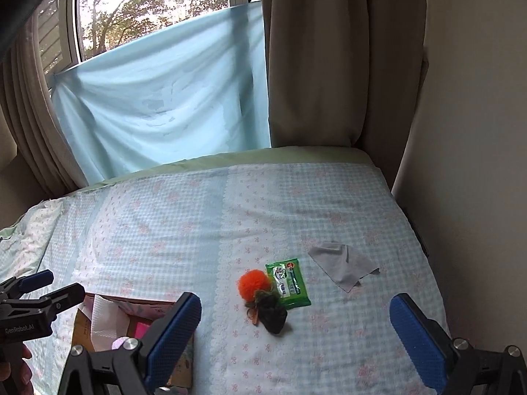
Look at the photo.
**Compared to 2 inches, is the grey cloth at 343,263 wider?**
Yes

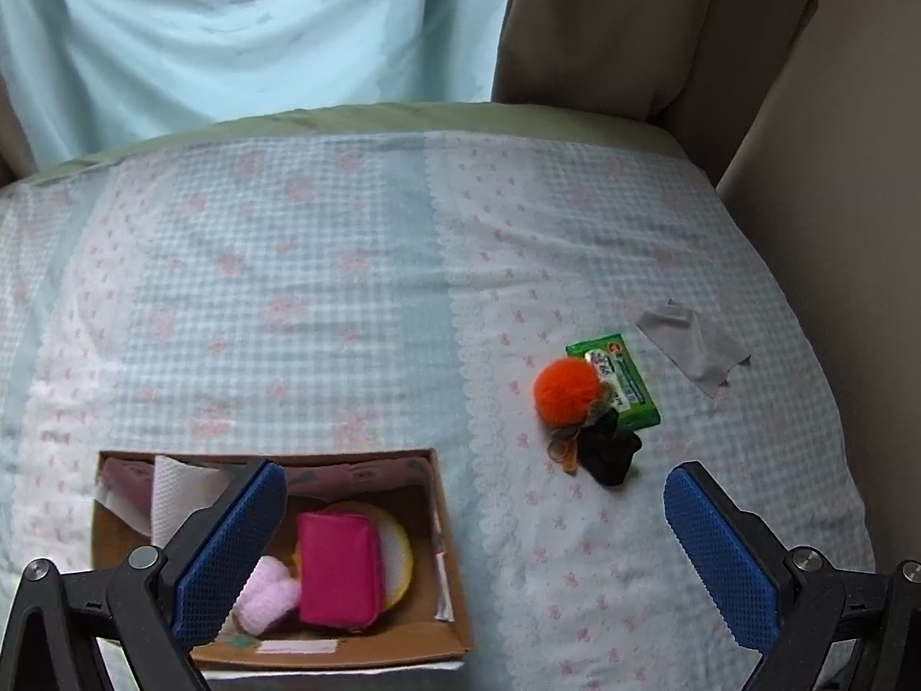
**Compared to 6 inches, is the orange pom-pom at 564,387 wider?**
No

